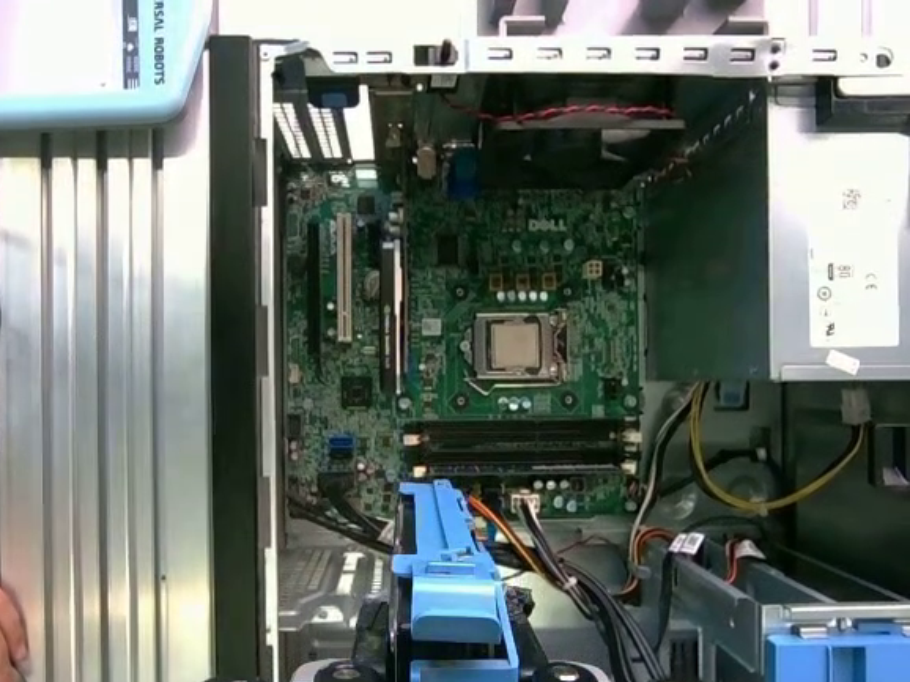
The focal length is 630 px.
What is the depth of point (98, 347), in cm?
44.6
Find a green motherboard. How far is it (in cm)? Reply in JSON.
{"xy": [474, 322], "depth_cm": 42.5}
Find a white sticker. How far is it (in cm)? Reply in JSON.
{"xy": [855, 227], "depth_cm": 29.1}
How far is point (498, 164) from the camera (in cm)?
34.0
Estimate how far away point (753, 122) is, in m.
0.302
